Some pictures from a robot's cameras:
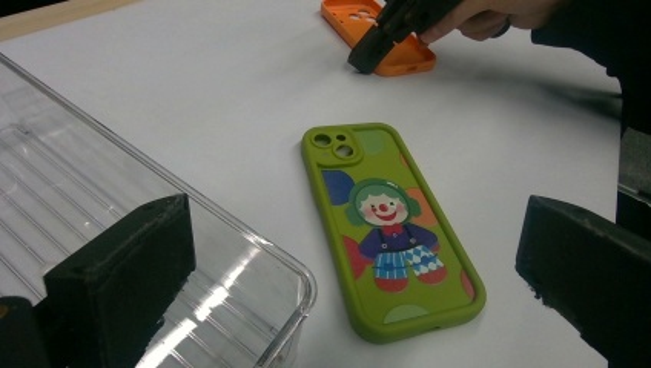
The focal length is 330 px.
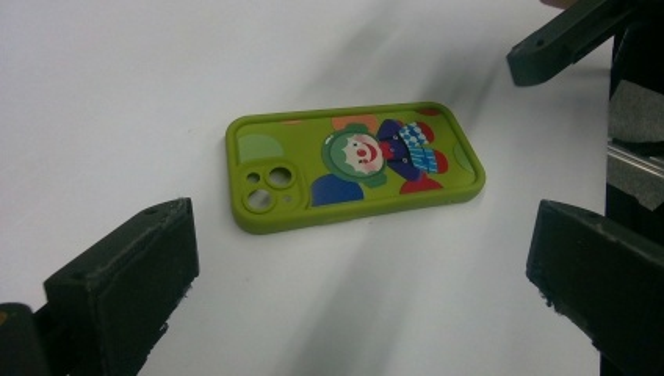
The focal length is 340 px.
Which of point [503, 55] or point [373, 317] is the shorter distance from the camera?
point [373, 317]
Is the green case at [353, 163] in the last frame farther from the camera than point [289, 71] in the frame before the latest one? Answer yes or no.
no
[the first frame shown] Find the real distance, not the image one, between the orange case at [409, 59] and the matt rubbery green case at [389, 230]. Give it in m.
approximately 0.226 m
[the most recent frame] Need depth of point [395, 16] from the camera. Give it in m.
approximately 0.310 m
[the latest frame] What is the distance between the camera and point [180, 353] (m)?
approximately 0.147 m
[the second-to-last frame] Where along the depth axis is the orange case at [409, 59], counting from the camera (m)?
approximately 0.350 m
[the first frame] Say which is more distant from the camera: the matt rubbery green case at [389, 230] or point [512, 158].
point [512, 158]
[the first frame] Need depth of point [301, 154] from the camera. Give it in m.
approximately 0.246 m
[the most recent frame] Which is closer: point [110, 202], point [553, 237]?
point [553, 237]
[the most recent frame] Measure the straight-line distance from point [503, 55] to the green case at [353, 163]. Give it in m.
approximately 0.199 m
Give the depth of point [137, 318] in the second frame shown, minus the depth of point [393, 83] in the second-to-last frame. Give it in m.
-0.260 m
